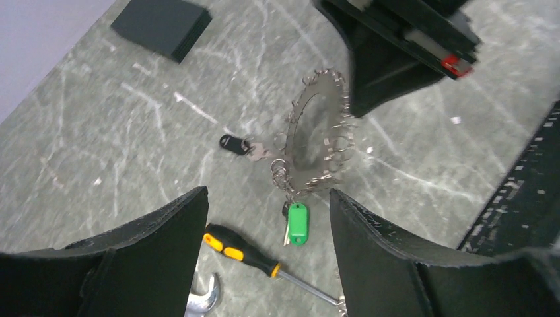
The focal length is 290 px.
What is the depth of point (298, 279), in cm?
32.2
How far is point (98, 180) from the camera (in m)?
0.431
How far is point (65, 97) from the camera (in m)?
0.505
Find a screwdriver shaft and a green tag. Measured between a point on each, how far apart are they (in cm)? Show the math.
Screwdriver shaft: at (282, 274), depth ≈ 32.2 cm
Green tag: at (298, 214), depth ≈ 33.4 cm
Difference across the image ≈ 6.8 cm
Depth difference = 33.4 − 32.2 = 1.2 cm
Straight-line distance = √(difference across the image² + depth difference²) = √(6.8² + 1.2²) = 6.9 cm
